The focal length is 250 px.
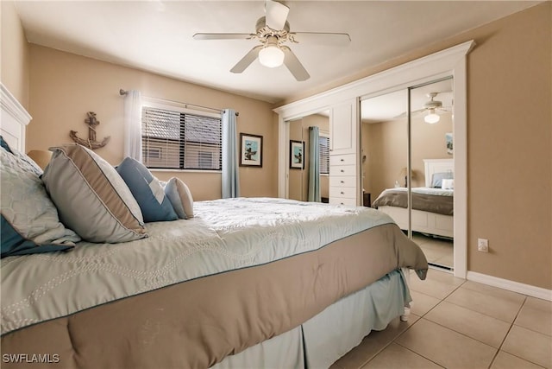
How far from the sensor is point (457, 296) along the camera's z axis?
205cm

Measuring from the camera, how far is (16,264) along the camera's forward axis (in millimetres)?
613

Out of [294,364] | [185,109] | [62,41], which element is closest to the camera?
[294,364]

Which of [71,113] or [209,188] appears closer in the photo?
[71,113]

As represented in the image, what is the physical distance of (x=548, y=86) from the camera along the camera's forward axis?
2021 millimetres

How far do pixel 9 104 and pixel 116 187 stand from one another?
1.61m

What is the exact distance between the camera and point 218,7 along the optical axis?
7.00ft

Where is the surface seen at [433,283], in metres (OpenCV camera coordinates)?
(1.48, 0.93, 2.31)

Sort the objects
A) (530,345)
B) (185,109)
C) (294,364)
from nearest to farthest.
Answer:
(294,364) → (530,345) → (185,109)

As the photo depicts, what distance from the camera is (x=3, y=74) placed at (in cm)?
180

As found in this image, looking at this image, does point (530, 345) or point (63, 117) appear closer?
point (530, 345)

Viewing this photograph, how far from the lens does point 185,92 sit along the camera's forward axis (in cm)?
370

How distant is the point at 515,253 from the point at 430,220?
2.35ft

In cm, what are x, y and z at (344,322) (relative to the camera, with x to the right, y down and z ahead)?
(36, 72, 127)

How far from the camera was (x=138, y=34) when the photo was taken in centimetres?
253

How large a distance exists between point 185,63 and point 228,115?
1.03m

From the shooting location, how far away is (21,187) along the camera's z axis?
0.71 metres

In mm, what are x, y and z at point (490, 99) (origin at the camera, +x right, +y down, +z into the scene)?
(2019, -796, 2309)

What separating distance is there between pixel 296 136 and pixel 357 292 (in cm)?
345

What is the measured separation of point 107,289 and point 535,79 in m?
3.23

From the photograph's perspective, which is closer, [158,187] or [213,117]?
[158,187]

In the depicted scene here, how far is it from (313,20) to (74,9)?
2.14 meters

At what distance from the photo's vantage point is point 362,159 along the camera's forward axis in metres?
3.37
